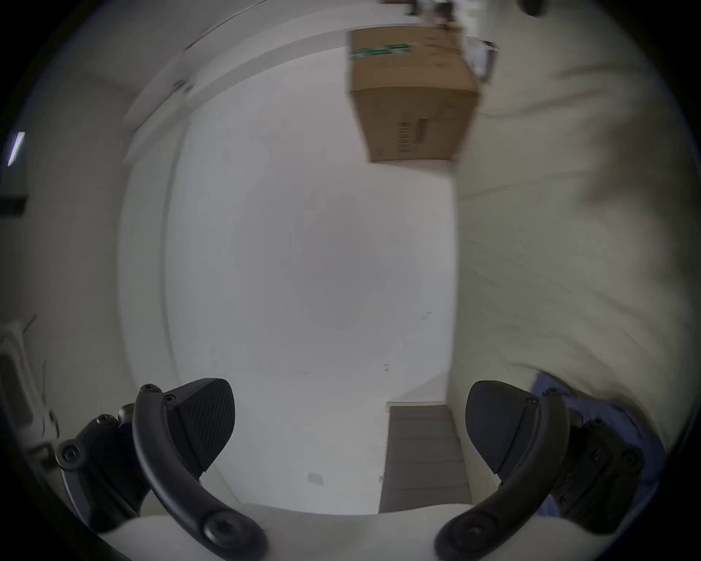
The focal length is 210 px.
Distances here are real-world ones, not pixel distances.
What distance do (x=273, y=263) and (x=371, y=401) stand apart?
114.9 cm

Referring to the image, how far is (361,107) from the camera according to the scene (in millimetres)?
642

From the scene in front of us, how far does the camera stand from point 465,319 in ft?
3.304

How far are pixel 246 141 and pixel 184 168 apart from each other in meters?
0.936

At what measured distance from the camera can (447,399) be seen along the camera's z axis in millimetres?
1173

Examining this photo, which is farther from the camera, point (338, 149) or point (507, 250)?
point (338, 149)

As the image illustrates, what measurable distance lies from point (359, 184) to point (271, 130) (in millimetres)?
882

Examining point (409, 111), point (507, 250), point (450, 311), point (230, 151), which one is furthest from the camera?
point (230, 151)

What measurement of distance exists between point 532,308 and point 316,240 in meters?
1.134

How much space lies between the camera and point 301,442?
4.726ft

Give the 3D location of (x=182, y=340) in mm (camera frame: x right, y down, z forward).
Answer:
(-1823, 644, 1692)

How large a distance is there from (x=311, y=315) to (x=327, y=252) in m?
0.409

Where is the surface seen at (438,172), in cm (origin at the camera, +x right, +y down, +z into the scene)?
(51.1, -63.7, 104.0)

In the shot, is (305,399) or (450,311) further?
(305,399)

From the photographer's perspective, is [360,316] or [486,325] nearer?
[486,325]

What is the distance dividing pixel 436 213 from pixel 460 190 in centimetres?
20.8

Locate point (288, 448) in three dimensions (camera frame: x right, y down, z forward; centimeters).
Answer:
(-59.1, 158.6, 148.8)

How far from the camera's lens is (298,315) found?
1.317 meters

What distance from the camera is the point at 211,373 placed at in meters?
1.608

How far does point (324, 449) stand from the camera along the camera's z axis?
139.6 centimetres

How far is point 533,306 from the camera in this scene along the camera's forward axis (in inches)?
15.20

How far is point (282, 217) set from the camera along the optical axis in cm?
128.3

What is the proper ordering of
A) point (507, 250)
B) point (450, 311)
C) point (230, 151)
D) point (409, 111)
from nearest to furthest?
point (507, 250) < point (409, 111) < point (450, 311) < point (230, 151)
